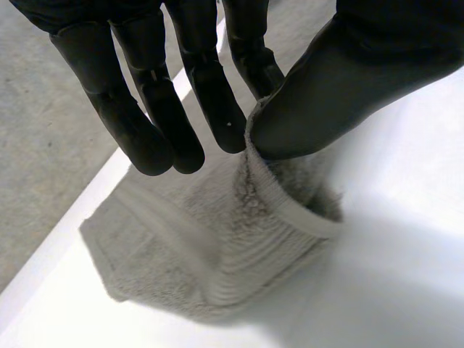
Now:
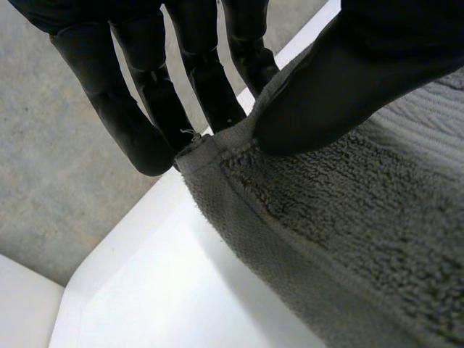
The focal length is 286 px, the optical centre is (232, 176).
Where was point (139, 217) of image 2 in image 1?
[40, 260]
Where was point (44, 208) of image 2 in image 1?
out of view
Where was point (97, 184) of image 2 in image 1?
out of view
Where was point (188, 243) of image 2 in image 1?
[77, 276]
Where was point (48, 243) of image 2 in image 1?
out of view
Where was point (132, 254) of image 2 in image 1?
[32, 296]
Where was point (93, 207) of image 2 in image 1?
out of view
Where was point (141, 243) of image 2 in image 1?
[40, 284]
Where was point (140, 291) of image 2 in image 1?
[37, 325]
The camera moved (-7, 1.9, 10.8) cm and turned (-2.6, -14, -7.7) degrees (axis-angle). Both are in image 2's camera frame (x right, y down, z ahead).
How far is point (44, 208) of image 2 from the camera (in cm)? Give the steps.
Same point in image 1: out of view, so can't triangulate
Estimated depth ≈ 45.8 cm
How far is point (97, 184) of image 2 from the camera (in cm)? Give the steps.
Same point in image 1: out of view, so can't triangulate
Estimated depth ≈ 48.0 cm
